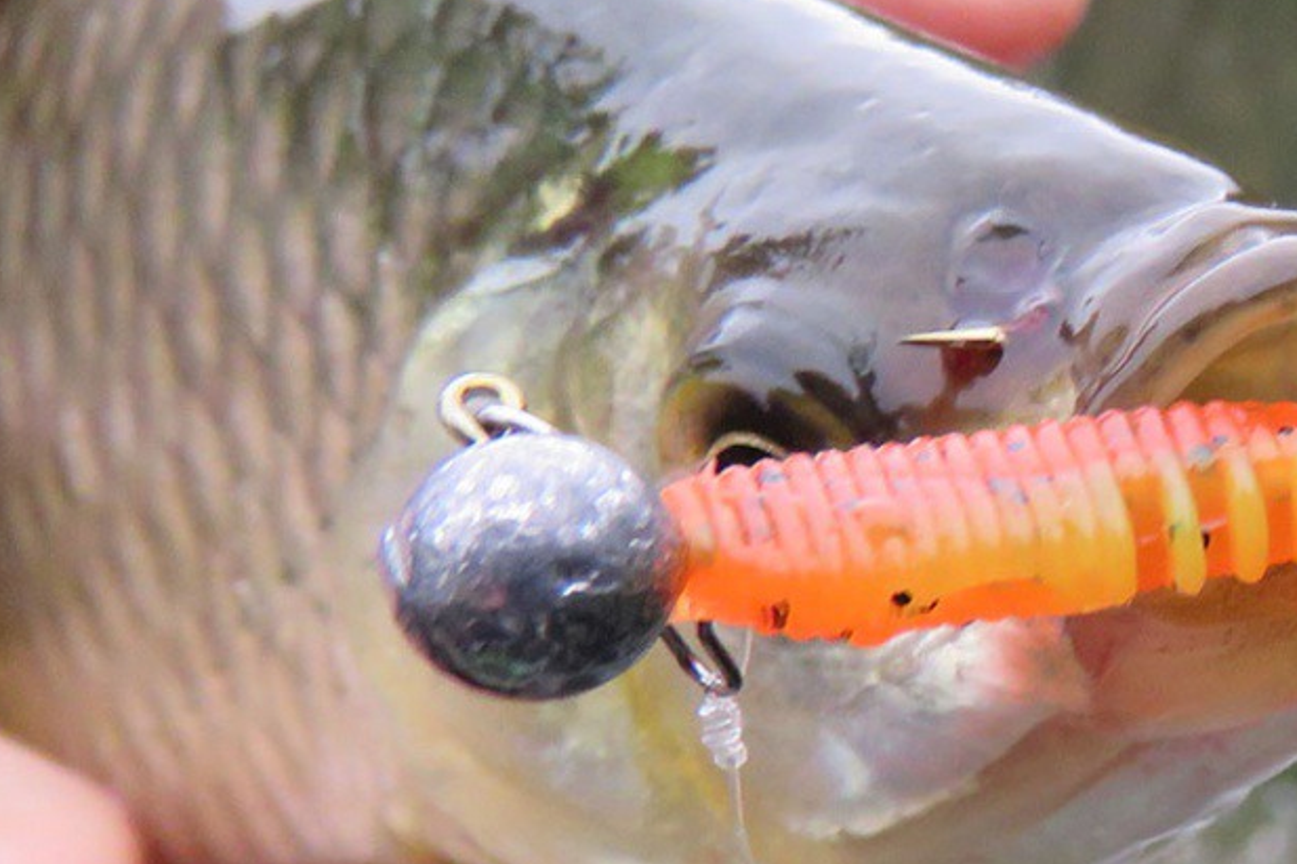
**Question:** Tell which is farther away: the point at [757, 181] or the lead jig head near [530, 564].
**Answer:** point at [757, 181]

**Question:** Tell which is farther away: the point at [1222, 490] or the point at [509, 322].
**Answer:** point at [509, 322]

**Question:** How far is the point at [1077, 804] from me, looking through this camera (inches)? Just the number.
**Answer:** 5.2

